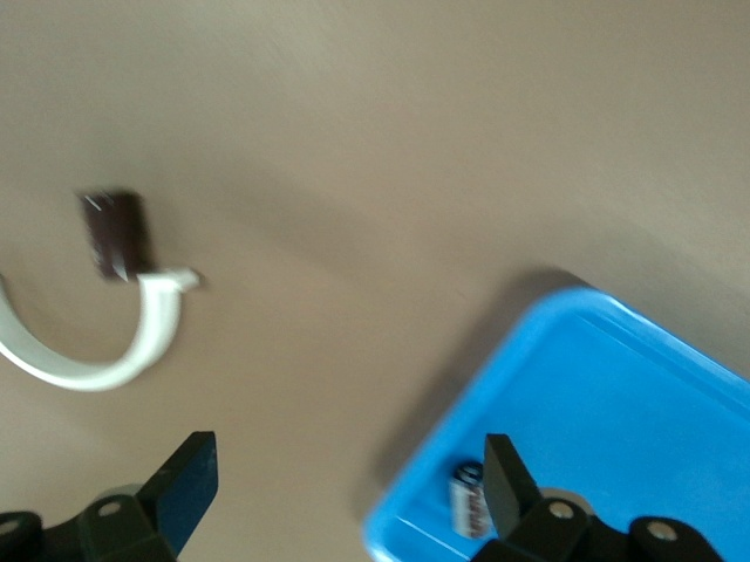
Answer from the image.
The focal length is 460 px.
[INFO] point-to-point distance the dark plug seen at (x=118, y=234)–the capacitor seen at (x=468, y=498): 30.9 cm
[INFO] measured depth of the dark plug: 31.1 cm
[INFO] object length the dark plug: 6.2 cm
